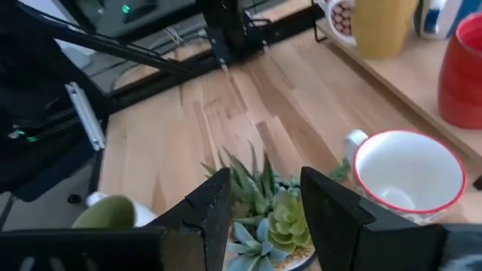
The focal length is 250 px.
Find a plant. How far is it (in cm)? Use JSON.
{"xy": [290, 236], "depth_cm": 23.4}
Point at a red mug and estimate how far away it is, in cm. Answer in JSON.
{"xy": [461, 72], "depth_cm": 23.6}
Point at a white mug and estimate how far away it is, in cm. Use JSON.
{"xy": [409, 172], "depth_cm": 25.2}
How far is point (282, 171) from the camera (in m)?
0.367
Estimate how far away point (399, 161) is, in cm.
25.2
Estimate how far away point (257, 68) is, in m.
0.546
